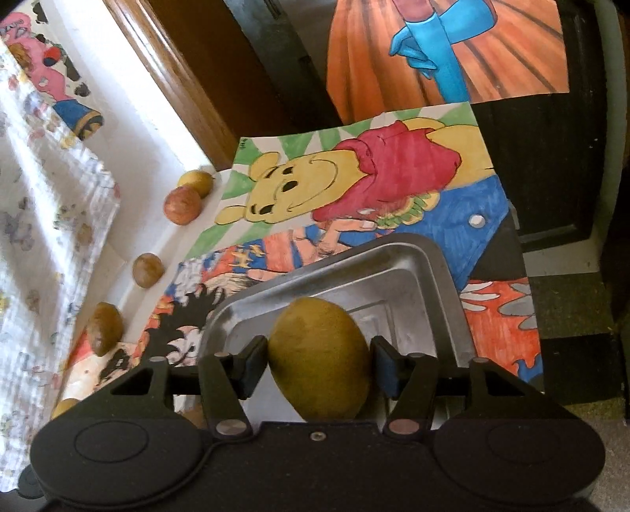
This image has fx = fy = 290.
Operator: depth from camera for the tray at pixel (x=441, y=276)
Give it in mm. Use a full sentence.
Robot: The distance between the camera and the tray at pixel (x=441, y=276) comes out to 160 millimetres.
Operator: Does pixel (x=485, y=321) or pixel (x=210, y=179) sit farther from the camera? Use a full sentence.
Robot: Of pixel (x=485, y=321) and pixel (x=210, y=179), the camera is farther from pixel (x=210, y=179).
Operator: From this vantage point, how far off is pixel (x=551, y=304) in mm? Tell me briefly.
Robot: The camera is separated from pixel (x=551, y=304) by 662 millimetres.
